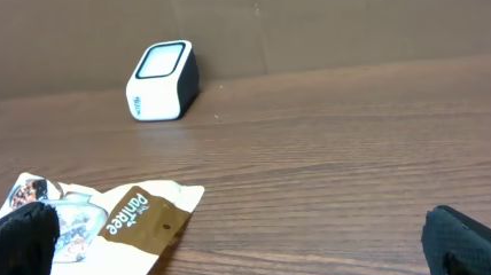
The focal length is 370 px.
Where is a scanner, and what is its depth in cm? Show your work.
Pixel: (163, 79)
Edges: (129, 80), (199, 80)
Size in the image = 199 - 129 = 70 px
Physical size ≈ 11.1 cm
Distance from the camera = focal length × physical size / size in the image = 370 × 11.1 / 70 = 58.7 cm
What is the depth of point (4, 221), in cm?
7.6
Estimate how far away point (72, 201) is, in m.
0.40
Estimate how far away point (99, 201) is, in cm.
38.0
